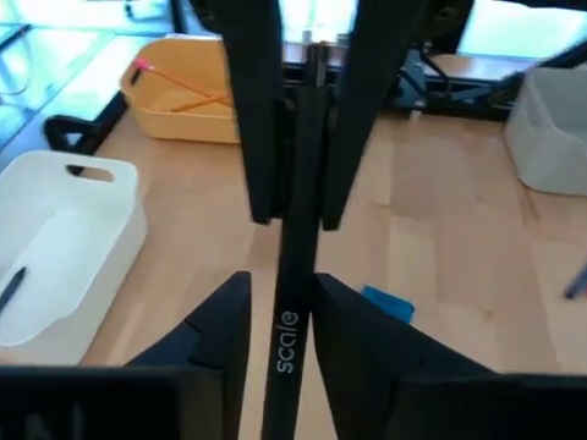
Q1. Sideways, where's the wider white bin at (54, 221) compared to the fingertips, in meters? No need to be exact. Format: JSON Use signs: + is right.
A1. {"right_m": -0.23}

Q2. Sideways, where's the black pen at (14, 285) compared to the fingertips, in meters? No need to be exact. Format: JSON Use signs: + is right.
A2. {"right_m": -0.24}

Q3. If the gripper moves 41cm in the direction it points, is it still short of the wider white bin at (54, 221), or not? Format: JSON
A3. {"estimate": false}

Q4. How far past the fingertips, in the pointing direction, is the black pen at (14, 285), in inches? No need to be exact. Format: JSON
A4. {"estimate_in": 10}

